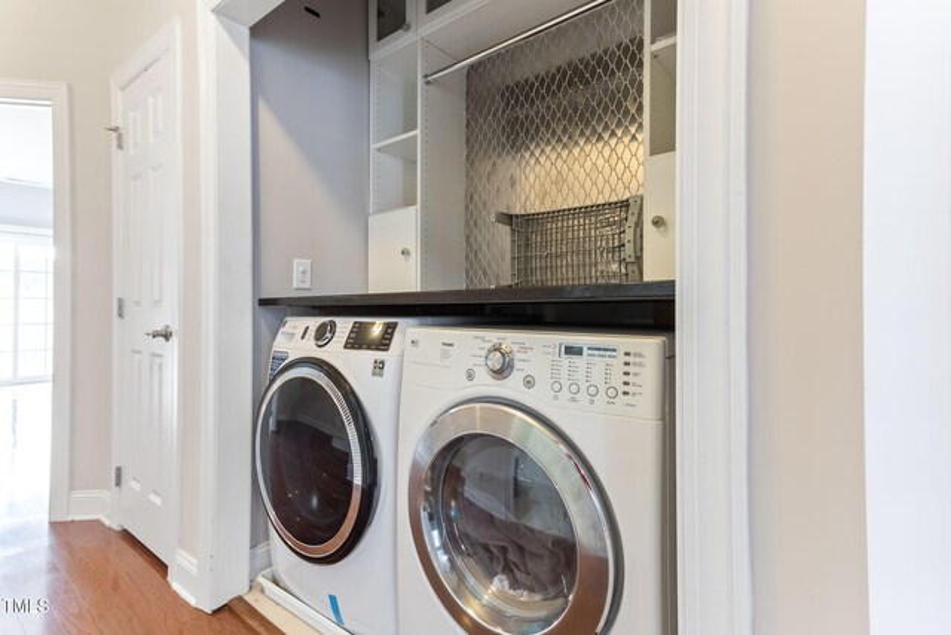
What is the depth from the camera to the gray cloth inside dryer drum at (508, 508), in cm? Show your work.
Edges: (486, 436), (534, 600)
True span parallel to the image plane ≈ 37.7 cm
Apparent span = sqrt((534 - 486)^2 + (600 - 436)^2) = 171 px
Focal length ≈ 440 px
Distance = focal length * true span / apparent span = 440 * 37.7 / 171 = 97.0 cm
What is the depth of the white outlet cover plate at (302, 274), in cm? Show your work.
Edges: (302, 258), (302, 290)
True span parallel to the image plane ≈ 12.7 cm
Apparent span = 290 - 258 = 32 px
Distance = focal length * true span / apparent span = 440 * 12.7 / 32 = 174.6 cm
